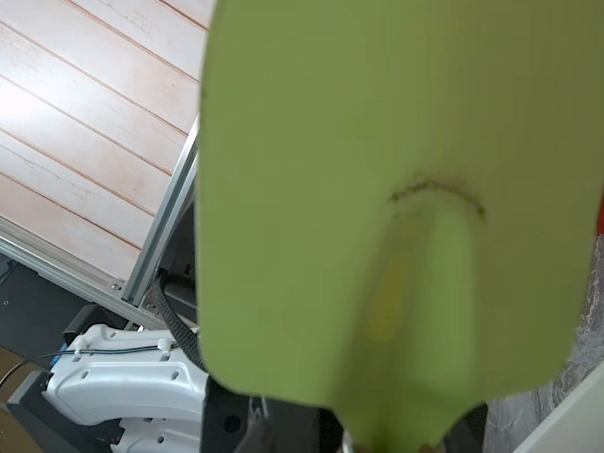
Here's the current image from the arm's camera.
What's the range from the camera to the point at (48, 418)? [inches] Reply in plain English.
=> The range from the camera to the point at (48, 418) is 16in.
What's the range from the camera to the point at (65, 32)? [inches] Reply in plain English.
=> The range from the camera to the point at (65, 32) is 24in.
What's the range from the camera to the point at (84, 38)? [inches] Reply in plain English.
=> The range from the camera to the point at (84, 38) is 24in.
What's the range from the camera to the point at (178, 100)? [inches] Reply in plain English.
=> The range from the camera to the point at (178, 100) is 24in.
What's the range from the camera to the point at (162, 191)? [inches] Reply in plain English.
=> The range from the camera to the point at (162, 191) is 27in.
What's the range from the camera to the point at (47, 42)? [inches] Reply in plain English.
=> The range from the camera to the point at (47, 42) is 24in.
